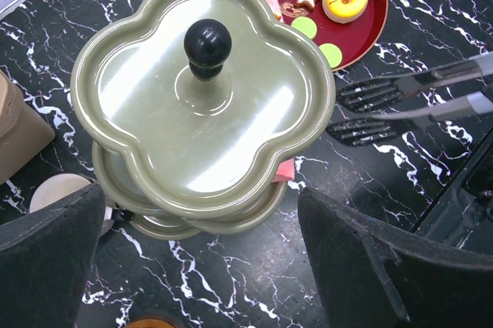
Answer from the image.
the black knob at pixel (207, 37) how wide
Report lengths in cm. Just the number.

2.7

How far from the yellow doughnut at pixel (345, 0) is the black knob at pixel (207, 37) in cm? Just the number.

44.9

